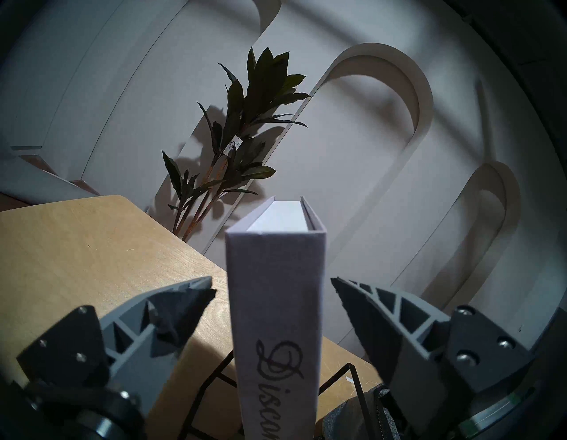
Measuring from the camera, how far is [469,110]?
4.270ft

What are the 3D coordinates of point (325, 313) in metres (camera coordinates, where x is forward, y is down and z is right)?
(1.613, 0.727, 0.350)

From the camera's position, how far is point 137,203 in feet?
5.358

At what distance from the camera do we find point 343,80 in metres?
1.468

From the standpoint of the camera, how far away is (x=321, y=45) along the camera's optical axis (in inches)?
49.24

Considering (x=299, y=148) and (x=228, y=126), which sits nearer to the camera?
(x=228, y=126)

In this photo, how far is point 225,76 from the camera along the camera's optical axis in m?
1.452

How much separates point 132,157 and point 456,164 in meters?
2.434

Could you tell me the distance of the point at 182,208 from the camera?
4.093ft

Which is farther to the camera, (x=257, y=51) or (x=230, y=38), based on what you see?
(x=230, y=38)

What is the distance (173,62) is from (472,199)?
265.3cm

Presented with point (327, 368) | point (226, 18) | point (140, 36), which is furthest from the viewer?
point (226, 18)

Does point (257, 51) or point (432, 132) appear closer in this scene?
point (257, 51)

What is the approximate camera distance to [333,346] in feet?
1.611

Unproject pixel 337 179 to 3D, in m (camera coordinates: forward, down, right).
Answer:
(1.599, -0.291, 0.434)

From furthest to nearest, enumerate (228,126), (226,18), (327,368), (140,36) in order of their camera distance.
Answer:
(226,18), (140,36), (228,126), (327,368)

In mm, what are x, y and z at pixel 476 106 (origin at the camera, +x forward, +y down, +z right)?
(1292, -842, 1473)

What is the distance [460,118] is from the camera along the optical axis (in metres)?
1.315

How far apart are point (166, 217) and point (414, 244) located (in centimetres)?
179.1

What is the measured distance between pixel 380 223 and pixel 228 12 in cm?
192.6

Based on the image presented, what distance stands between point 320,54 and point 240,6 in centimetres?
78.6

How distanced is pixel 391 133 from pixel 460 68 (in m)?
0.755

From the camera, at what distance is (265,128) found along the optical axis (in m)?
1.354
